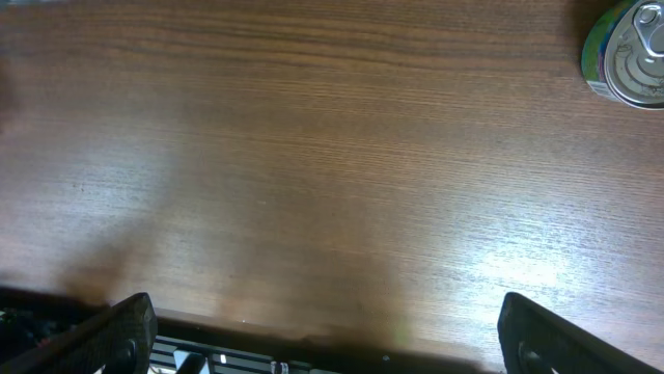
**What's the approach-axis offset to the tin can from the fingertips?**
15.9 cm more.

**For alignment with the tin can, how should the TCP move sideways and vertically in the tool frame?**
18.7 cm right and 6.1 cm up, then it's aligned.

